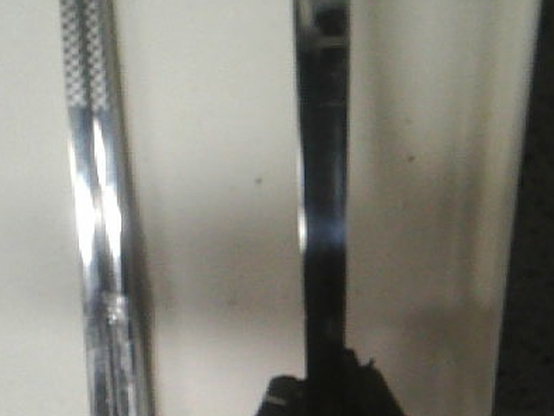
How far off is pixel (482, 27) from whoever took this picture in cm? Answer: The depth is 11.9 centimetres.
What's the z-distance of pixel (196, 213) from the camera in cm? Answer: About 13.5 centimetres from the camera.
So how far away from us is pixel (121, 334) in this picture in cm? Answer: About 14.3 centimetres from the camera.
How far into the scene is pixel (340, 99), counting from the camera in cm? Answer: 9.8 centimetres from the camera.
